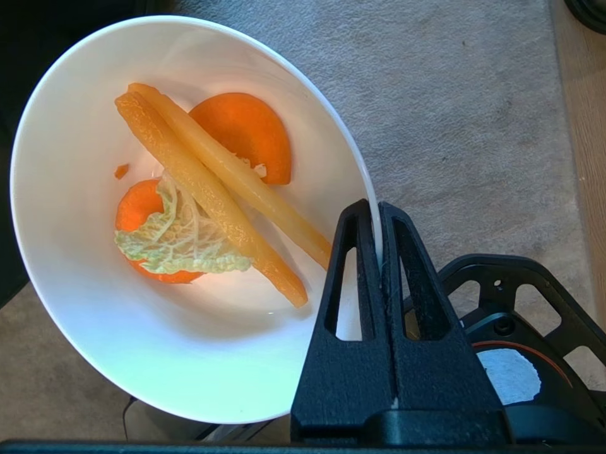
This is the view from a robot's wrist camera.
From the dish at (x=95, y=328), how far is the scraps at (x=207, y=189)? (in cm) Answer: about 6.1 cm
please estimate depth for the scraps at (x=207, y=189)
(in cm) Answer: about 13.0 cm
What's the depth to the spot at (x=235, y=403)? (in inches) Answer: about 5.2 in
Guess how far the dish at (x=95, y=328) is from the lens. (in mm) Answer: about 141 mm
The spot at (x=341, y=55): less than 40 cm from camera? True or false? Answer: false
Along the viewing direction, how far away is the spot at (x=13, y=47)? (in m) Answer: about 0.309 m
